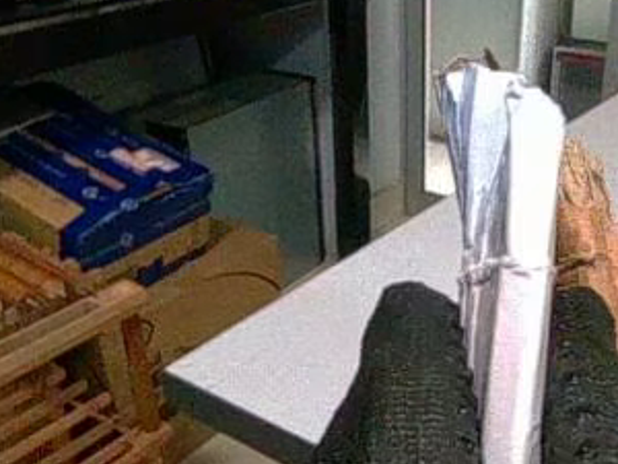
Estimate depth: the spot at (516, 252). A rough figure will do.
Answer:
Approximately 8 cm.
What's the camera's distance to the spot at (182, 199)? A rough figure will do.
Answer:
Somewhere near 118 cm.
Measure the straight-line distance from the spot at (99, 130) to the spot at (516, 252). A rough figure will do.
Answer:
I get 119 cm.
